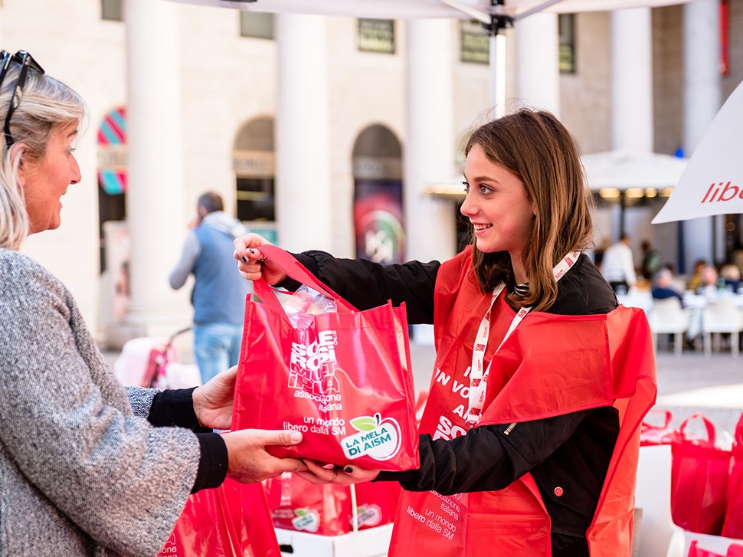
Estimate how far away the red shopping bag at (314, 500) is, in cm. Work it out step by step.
Opposite edges: (266, 496), (353, 510)
Actual span: about 29.0 cm
Span in pixels = sqrt((353 - 266)^2 + (510 - 496)^2) = 88 px
Focal length: about 1020 px
Distance from the camera = focal length * actual span / span in pixels = 1020 * 29.0 / 88 = 336.1 cm
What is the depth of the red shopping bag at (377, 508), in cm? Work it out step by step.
Opposite edges: (375, 482), (375, 527)
Actual span: about 15.5 cm
Span in pixels = 527 - 482 = 45 px
Distance from the camera = focal length * actual span / span in pixels = 1020 * 15.5 / 45 = 351.3 cm
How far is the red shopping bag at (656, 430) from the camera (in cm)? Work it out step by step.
Opposite edges: (657, 409), (657, 445)
Actual span: about 14.2 cm
Span in pixels = 445 - 409 = 36 px
Distance from the camera = focal length * actual span / span in pixels = 1020 * 14.2 / 36 = 402.3 cm
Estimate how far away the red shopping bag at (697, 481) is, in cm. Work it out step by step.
Opposite edges: (701, 413), (689, 532)
Actual span: about 36.2 cm
Span in pixels = sqrt((701 - 689)^2 + (532 - 413)^2) = 120 px
Distance from the camera = focal length * actual span / span in pixels = 1020 * 36.2 / 120 = 307.7 cm
